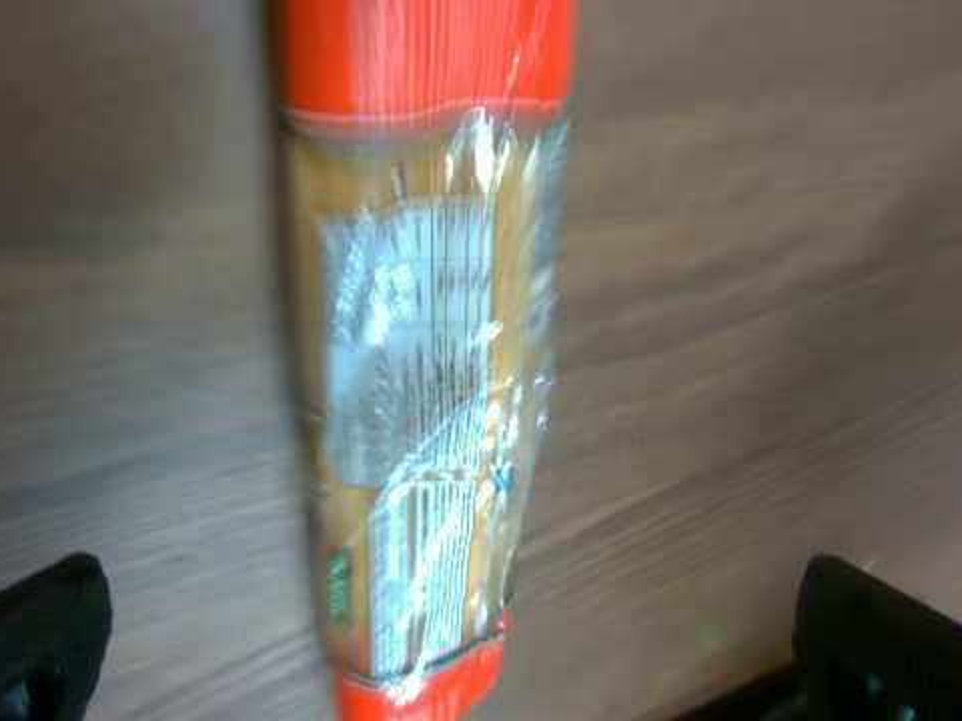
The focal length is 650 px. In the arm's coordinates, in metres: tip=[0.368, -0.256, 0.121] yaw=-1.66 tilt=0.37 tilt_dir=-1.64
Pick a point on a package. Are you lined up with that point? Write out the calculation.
Package: pixel (423, 81)
Where the gripper would land: (310, 343)
Gap right in the picture ~ 0.028 m
Gap up in the picture ~ 0.066 m
Picture right, in the arm's axes = (cos(yaw), sin(yaw)) = (cos(-1.66), sin(-1.66)) = (-0.089, -0.996)
Picture up, in the arm's axes = (-sin(yaw), cos(yaw)) = (0.996, -0.089)
Move = gap right * picture right + gap up * picture up = 0.028 * (-0.089, -0.996) + 0.066 * (0.996, -0.089) = (0.063, -0.034) m
Target = tip + move = (0.368, -0.256) + (0.063, -0.034) = (0.431, -0.290) m
Distance to move = sqrt(0.063**2 + (-0.034)**2) = 0.072 m
Lined up (within 0.02 m)? 0.072 >= 0.02, so no
